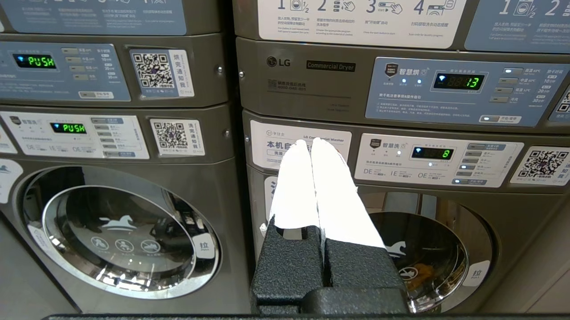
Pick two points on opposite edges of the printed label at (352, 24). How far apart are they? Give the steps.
Actual size ≈ 28.6 cm
Edge pixels: (258, 24), (458, 24)
Size in pixels = 458 - 258 = 200 px
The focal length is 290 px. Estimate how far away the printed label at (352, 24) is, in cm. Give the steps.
Distance = focal length * actual size / size in pixels = 290 * 28.6 / 200 = 41.5 cm
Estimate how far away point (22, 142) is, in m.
0.616
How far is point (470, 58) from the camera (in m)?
0.429
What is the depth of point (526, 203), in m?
0.604
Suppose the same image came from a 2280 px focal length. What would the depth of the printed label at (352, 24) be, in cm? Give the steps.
Distance = focal length * actual size / size in pixels = 2280 * 28.6 / 200 = 326.0 cm
